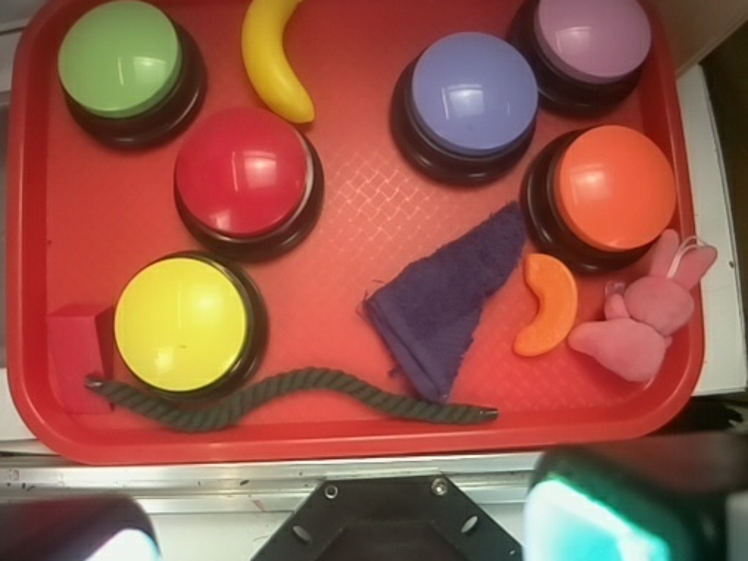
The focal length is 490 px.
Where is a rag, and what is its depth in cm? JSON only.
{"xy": [448, 305], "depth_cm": 27.5}
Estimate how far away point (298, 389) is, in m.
0.28
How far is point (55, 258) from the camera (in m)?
0.28
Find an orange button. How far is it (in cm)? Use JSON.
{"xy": [611, 189], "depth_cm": 25.9}
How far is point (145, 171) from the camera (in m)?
0.29
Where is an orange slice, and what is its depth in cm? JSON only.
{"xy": [547, 302], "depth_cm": 27.9}
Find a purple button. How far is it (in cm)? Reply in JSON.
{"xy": [473, 96], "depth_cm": 25.9}
